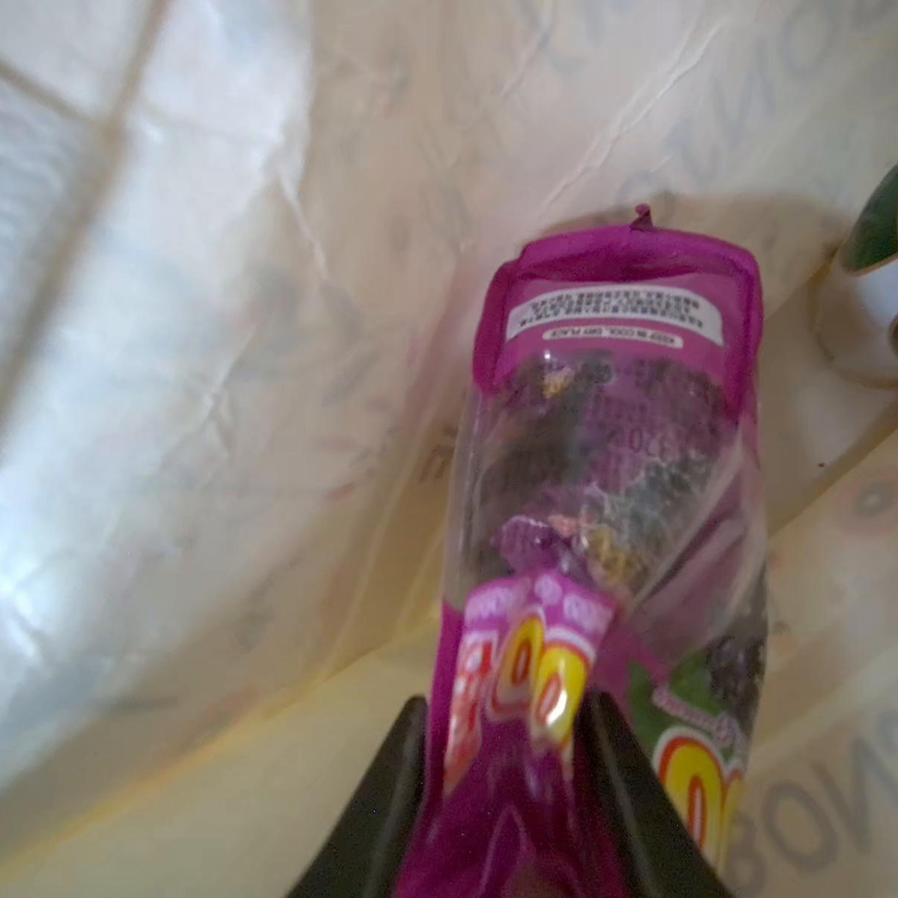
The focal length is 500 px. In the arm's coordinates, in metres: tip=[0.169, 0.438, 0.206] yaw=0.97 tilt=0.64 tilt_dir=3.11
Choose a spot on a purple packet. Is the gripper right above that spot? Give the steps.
Purple packet: pixel (611, 435)
Spot straight below the gripper: (502, 722)
Error right in the image ≈ 0.020 m
Error up in the image ≈ 0.051 m
Image right, in the arm's axes = (cos(yaw), sin(yaw)) = (cos(0.97), sin(0.97)) = (0.565, 0.825)
Image up, in the arm's axes = (-sin(yaw), cos(yaw)) = (-0.825, 0.565)
Move = error right * image right + error up * image up = 0.020 * (0.565, 0.825) + 0.051 * (-0.825, 0.565) = (-0.031, 0.045) m
New position = tip + move = (0.169, 0.438) + (-0.031, 0.045) = (0.138, 0.483) m
Length of the move = sqrt((-0.031)^2 + 0.045^2) = 0.055 m
Lined up (within 0.02 m)? 0.055 >= 0.02, so no
